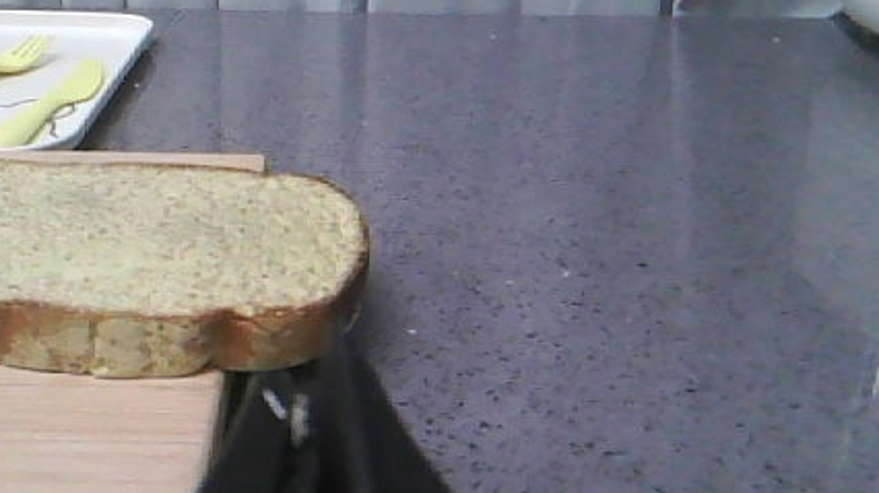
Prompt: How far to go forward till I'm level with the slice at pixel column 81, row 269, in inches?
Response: 6.7 inches.

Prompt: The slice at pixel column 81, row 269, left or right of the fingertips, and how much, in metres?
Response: 0.068 metres to the left.

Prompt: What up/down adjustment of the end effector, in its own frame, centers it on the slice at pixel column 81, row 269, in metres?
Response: 0.062 metres down.

